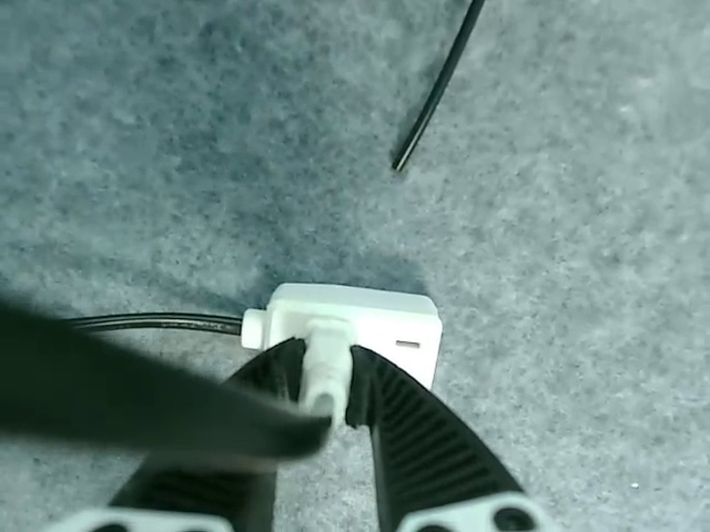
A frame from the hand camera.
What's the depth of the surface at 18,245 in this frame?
0.162 m
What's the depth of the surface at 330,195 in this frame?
0.157 m
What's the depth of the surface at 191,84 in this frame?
0.145 m
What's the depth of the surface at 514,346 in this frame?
0.173 m
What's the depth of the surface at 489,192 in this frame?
0.157 m
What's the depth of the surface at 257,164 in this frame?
0.153 m
